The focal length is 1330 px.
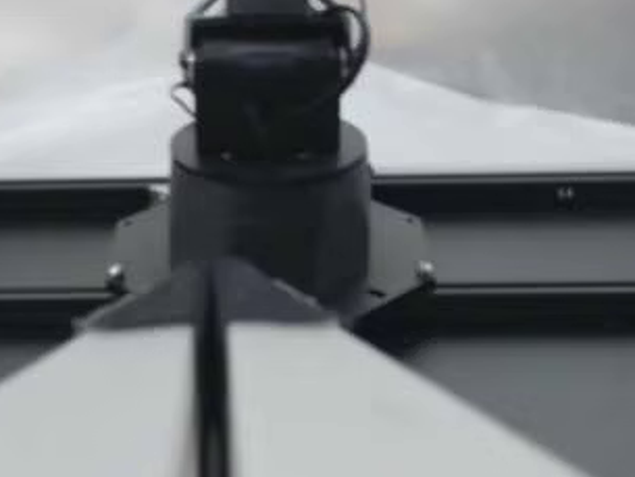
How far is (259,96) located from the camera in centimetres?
69.3

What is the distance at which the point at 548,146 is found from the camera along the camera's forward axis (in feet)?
3.681

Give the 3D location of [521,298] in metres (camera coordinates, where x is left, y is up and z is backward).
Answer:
(-0.125, -0.038, -0.831)

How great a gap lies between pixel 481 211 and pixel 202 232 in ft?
1.075

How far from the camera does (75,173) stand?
40.39 inches

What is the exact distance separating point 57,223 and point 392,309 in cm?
28.5

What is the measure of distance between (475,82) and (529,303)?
0.436 meters

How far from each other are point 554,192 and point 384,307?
0.264 meters

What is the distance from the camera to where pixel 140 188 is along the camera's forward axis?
3.206 ft

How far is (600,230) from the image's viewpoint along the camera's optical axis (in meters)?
0.957

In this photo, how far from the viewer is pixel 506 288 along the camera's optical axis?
2.760 feet

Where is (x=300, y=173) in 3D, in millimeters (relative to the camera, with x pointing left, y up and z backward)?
(9, 34, -703)

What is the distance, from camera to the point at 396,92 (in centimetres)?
123.2

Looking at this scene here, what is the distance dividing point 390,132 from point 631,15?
22.3 centimetres

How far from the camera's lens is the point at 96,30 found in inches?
45.38

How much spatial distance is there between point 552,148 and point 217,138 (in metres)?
0.473

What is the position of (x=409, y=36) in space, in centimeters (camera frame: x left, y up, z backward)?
(-8.3, 18.5, -124.0)

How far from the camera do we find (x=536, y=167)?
107.3 cm
